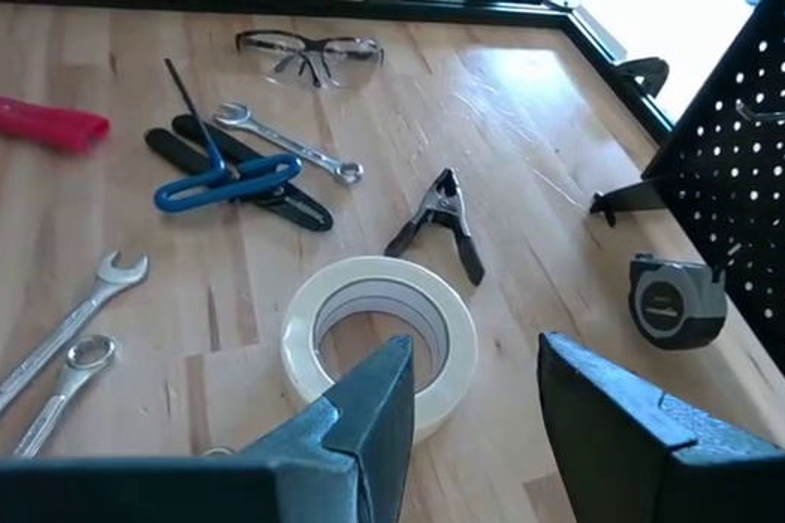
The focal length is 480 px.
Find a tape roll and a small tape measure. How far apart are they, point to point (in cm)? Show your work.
Tape roll: pixel (377, 317), depth ≈ 33.0 cm
Small tape measure: pixel (678, 301), depth ≈ 31.0 cm
Offset across the image ≈ 19.6 cm
Depth offset = 33.0 − 31.0 = 2.0 cm
Straight-line distance = √(offset across the image² + depth offset²) = √(19.6² + 2.0²) = 19.7 cm
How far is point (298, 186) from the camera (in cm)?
38.4
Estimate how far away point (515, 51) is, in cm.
59.8
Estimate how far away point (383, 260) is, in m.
0.313
